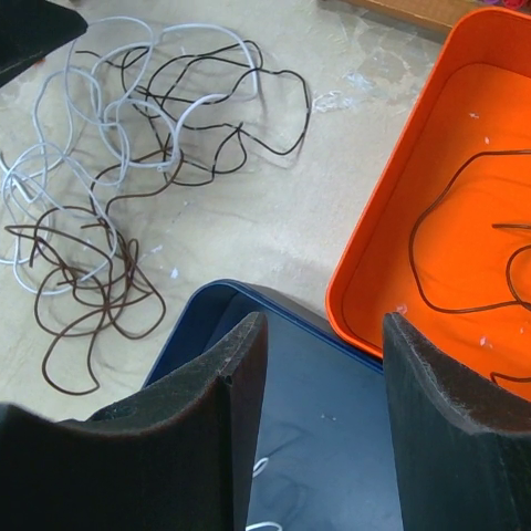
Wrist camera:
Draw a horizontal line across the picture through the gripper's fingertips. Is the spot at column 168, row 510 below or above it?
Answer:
Below.
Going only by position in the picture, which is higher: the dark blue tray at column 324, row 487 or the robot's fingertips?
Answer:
The robot's fingertips.
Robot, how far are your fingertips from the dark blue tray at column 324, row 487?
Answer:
Approximately 17.7 cm.
